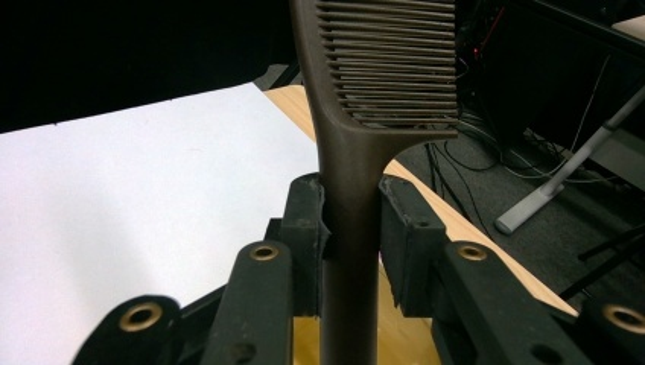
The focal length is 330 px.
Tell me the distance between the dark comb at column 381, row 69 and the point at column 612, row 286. 62.5 inches.
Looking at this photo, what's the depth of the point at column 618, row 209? 60.8 inches.
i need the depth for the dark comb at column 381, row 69 3.8 inches.
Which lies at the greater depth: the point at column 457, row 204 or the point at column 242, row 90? The point at column 457, row 204.
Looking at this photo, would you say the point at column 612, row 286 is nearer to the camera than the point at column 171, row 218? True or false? False.
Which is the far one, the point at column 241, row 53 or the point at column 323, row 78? The point at column 241, row 53.
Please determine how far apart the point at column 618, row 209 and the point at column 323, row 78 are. 79.5 inches.
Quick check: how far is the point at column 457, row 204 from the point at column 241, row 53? 40.3 inches.
